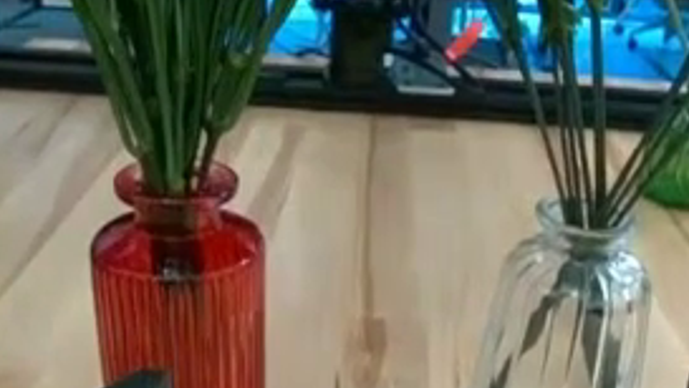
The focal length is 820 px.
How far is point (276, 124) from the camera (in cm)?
69.0
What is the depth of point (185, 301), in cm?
23.1
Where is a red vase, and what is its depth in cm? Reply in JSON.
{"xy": [177, 255], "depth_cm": 23.0}
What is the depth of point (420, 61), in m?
0.728
